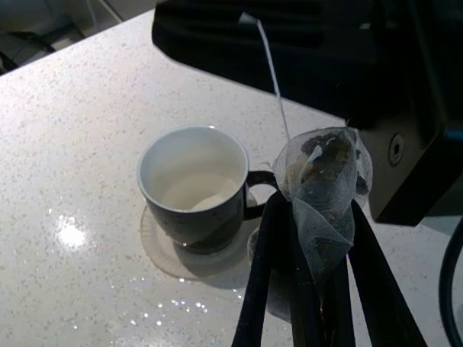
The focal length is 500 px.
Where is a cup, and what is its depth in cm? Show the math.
Location: (195, 178)
Edges: (158, 224), (242, 145)
Apparent span = sqrt((242 - 158)**2 + (224 - 145)**2) = 115 px
Actual span ~ 9.5 cm
Distance from the camera = focal length * actual span / apparent span = 500 * 9.5 / 115 = 41.3 cm
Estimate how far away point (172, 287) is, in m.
0.455
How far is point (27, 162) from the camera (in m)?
0.525
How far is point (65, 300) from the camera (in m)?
0.446
